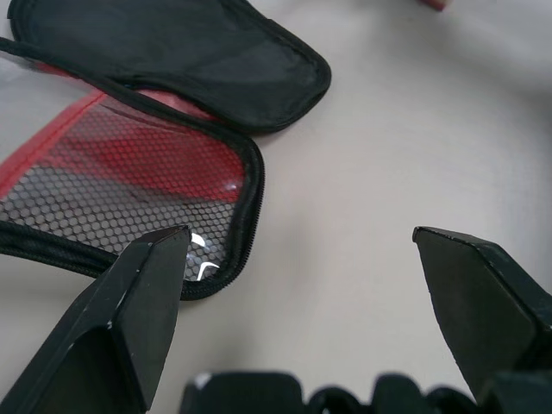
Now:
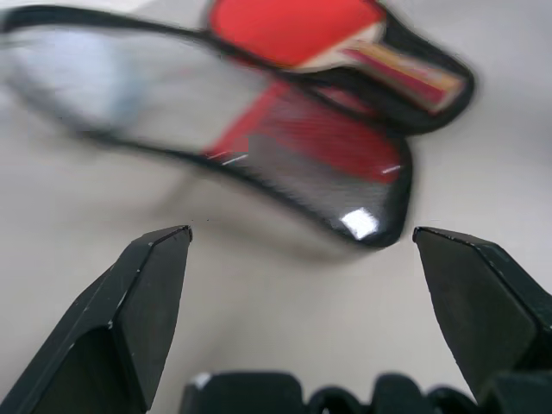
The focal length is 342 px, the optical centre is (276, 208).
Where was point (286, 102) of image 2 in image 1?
[103, 116]
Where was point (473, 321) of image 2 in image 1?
on the gripper
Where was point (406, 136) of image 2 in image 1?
[252, 136]
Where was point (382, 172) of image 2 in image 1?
[227, 185]
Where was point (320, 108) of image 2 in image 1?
[149, 118]
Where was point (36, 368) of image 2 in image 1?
on the gripper
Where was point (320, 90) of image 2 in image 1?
[151, 96]
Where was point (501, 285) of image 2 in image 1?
on the gripper
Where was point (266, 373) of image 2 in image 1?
on the gripper
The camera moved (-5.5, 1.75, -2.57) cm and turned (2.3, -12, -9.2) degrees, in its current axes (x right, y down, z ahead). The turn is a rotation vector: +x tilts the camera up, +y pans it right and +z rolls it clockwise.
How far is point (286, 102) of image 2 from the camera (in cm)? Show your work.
Same point in image 1: (103, 116)
Lens distortion: small
Corrected for the turn = (103, 116) rotated by (-2.3, 12, 9.2) degrees = (200, 118)
Shift in x = 200 - 286 = -86 px
Pixels from centre = 200 - 276 = -76 px
Depth = (focal length × move right - pixels from centre × move ahead) / shift = (342 × (-5.5) - (-76) × (-2.57)) / (-86) = (-1881 - 195.32) / (-86) = -2076.32 / (-86) = 24.1 cm
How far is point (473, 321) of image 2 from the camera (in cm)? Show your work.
Same point in image 1: it moves with the camera, so can't triangulate
Estimated depth ≈ 7.4 cm
